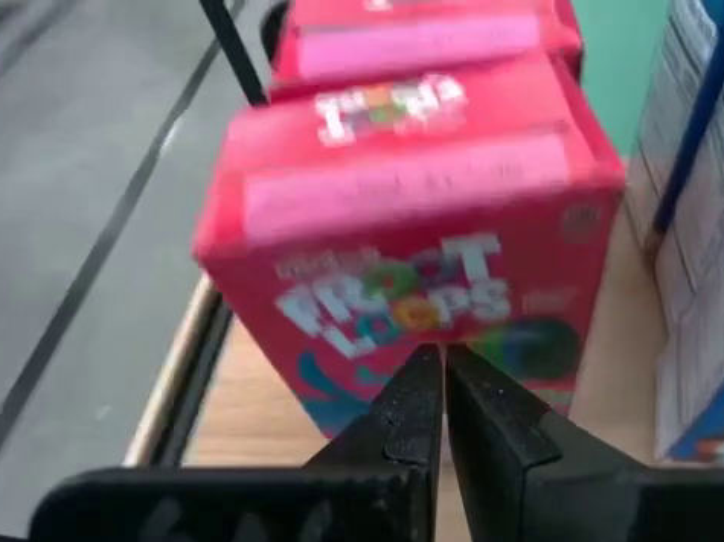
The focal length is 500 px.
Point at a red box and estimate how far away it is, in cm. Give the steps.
Pixel: (354, 40)
Endpoints: (279, 50), (579, 28)
Size in pixels = √((579 − 279)² + (50 − 28)²) = 301 px
Real size ≈ 6.6 cm
Distance = focal length × real size / size in pixels = 500 × 6.6 / 301 = 11.0 cm
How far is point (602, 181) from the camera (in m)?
0.08
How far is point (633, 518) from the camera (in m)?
0.04
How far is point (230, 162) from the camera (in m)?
0.09
